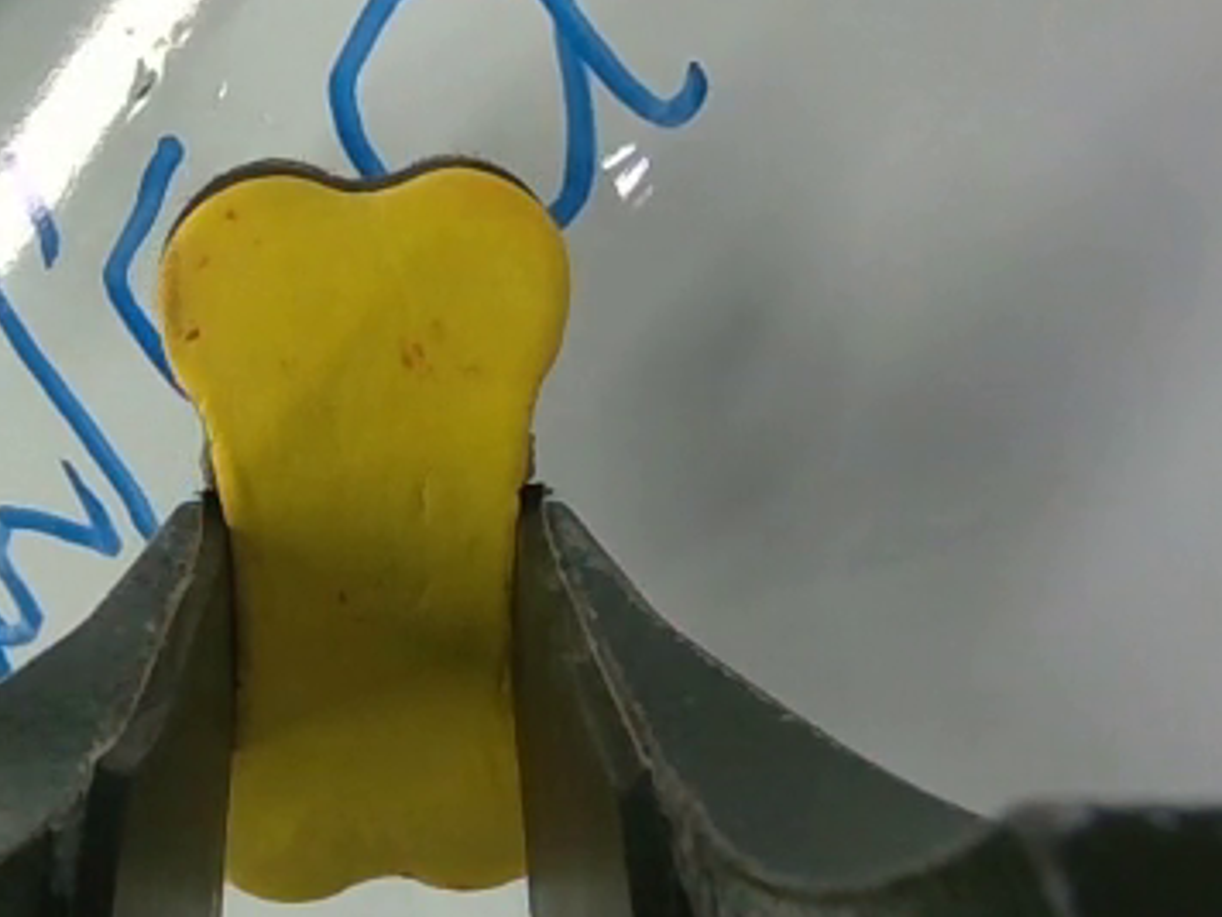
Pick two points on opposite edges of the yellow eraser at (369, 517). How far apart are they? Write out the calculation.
Real size ≈ 6.5 cm
Edges: (363, 188), (376, 878)
Apparent size = √((376 − 363)² + (878 − 188)²) = 690 px
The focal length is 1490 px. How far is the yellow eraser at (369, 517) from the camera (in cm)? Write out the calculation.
Distance = focal length × real size ÷ apparent size = 1490 × 6.5 ÷ 690 = 14.0 cm
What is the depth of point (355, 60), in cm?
17.7
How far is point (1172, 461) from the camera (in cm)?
16.6
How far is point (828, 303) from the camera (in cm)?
17.1
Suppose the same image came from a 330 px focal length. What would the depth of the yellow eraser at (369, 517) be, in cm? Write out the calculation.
Distance = focal length × real size ÷ apparent size = 330 × 6.5 ÷ 690 = 3.1 cm
